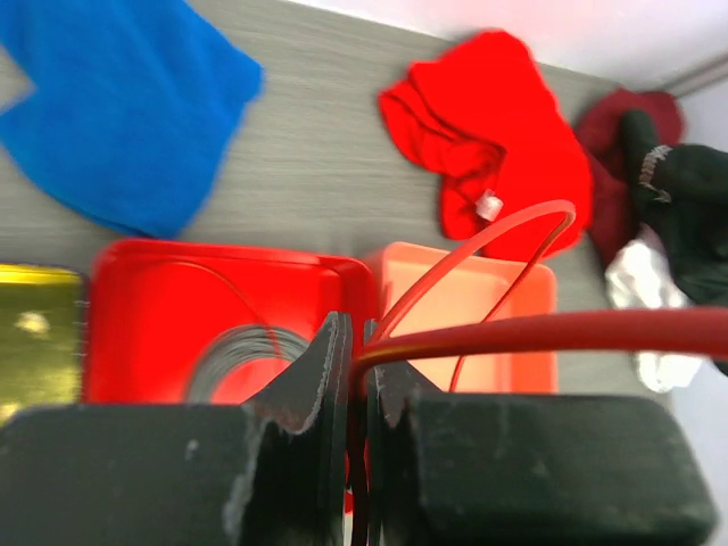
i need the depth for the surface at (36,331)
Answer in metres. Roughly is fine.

0.28 m

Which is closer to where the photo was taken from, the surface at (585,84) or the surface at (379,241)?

the surface at (379,241)

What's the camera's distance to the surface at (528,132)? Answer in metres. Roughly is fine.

0.43 m

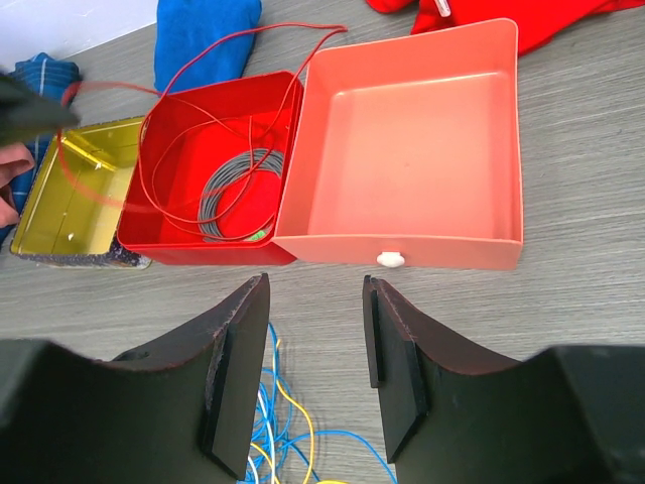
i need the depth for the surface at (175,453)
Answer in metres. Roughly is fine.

0.06 m

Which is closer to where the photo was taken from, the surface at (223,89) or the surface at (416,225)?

the surface at (416,225)

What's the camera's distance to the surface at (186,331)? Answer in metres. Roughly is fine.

0.09 m

